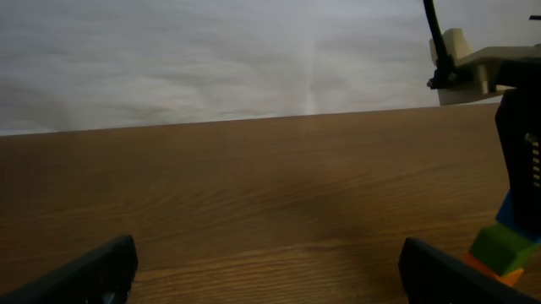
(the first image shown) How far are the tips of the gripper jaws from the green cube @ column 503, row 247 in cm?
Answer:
21.6 cm
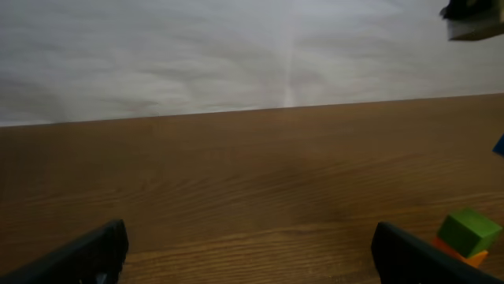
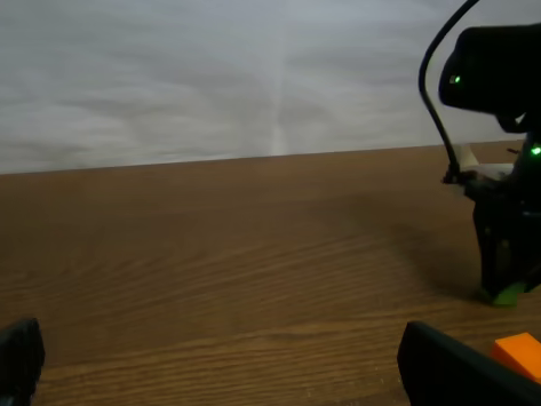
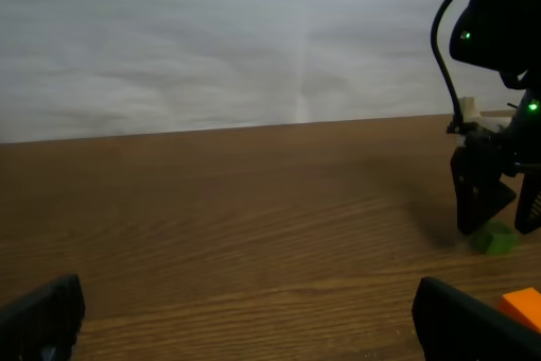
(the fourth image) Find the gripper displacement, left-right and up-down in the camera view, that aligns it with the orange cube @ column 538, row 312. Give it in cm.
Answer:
right 18.5 cm and down 10.3 cm
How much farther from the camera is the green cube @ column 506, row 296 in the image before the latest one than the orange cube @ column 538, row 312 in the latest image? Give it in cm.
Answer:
13.2 cm
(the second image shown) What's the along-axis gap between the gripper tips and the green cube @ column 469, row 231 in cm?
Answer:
8.8 cm
